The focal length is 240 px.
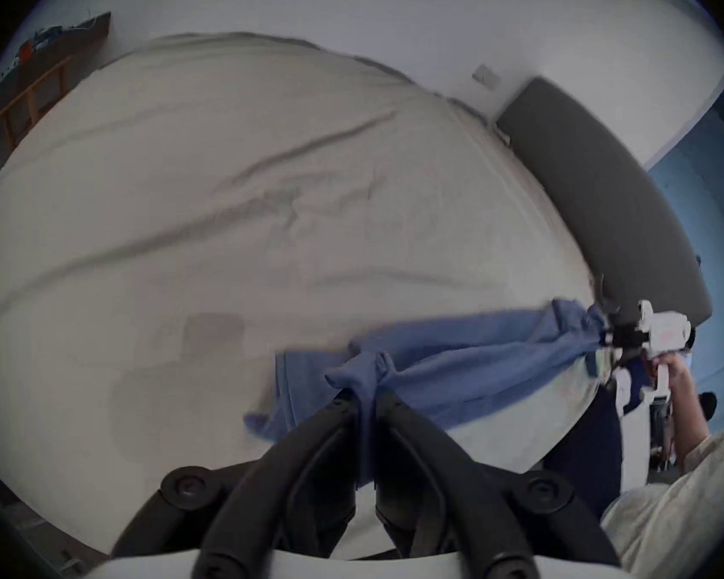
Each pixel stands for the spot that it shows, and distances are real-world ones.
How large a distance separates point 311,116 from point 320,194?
222 mm

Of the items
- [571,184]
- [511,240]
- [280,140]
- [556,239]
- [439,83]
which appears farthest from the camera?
[439,83]

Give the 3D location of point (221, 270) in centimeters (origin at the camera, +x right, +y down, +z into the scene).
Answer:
(-13.3, -1.8, 20.7)

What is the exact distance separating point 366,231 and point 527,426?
37.8cm

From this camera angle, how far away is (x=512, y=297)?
38.2 cm

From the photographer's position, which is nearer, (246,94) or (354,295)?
(354,295)

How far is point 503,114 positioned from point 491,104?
0.100m

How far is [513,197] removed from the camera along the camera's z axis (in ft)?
2.045

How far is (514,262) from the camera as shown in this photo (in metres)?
0.441

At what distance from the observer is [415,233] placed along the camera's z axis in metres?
0.339

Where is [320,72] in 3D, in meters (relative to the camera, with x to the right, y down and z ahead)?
(-0.125, -0.630, 0.519)

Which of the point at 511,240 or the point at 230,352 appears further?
the point at 511,240

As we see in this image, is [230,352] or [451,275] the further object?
[451,275]

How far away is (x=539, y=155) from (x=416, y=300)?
125.9 cm

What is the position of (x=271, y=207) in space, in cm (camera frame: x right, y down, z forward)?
(-10.5, -9.4, 26.0)

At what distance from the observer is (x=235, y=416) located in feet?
0.530

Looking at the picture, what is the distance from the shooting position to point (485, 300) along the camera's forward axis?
344mm

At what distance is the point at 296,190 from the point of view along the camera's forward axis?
0.285 metres

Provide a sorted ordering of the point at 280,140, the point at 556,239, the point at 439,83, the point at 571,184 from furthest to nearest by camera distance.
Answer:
1. the point at 439,83
2. the point at 571,184
3. the point at 556,239
4. the point at 280,140

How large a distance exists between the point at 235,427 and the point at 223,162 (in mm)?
305

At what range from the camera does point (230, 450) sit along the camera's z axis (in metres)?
0.147

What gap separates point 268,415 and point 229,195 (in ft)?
0.772

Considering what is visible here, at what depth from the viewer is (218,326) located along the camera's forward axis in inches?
7.33
